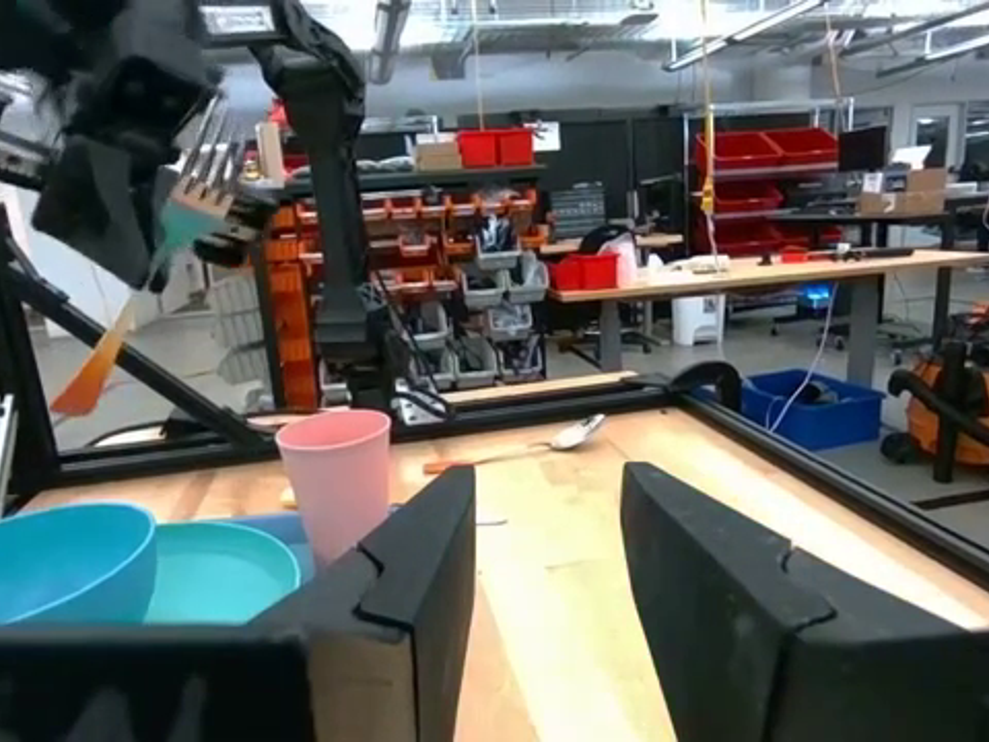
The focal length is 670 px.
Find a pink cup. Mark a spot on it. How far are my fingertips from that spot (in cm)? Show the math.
Where the fingertips would meet: at (545, 488), depth ≈ 10.9 cm
Pink cup: at (334, 485), depth ≈ 45.7 cm
Ahead = object depth - fingertip depth = 45.7 - 10.9 = 34.8 cm
Right of the fingertips ≈ -11.0 cm
Down from the fingertips ≈ 5.7 cm
Distance = √(ahead² + right² + down²) = √(34.8² + (-11.0)² + 5.7²) = 36.9 cm
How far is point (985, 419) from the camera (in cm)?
220.6
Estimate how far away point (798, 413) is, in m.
2.604
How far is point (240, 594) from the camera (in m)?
0.452
